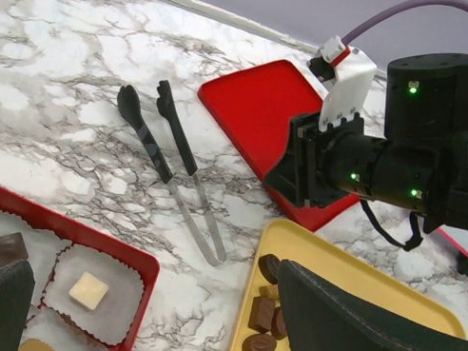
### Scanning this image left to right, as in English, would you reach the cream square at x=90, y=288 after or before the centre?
Before

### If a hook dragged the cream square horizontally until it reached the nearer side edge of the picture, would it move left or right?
Left

